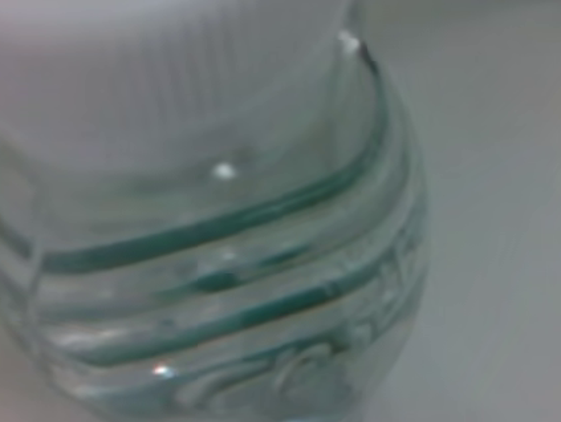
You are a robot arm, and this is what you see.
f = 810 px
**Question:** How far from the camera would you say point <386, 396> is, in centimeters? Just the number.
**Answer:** 20.9

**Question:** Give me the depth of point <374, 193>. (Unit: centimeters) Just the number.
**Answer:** 22.6

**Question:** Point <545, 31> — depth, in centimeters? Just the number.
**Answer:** 24.7

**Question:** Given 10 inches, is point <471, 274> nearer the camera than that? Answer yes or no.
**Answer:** Yes

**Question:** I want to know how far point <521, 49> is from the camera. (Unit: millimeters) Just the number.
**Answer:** 245

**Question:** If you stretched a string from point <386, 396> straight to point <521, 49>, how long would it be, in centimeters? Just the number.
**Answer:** 11.2

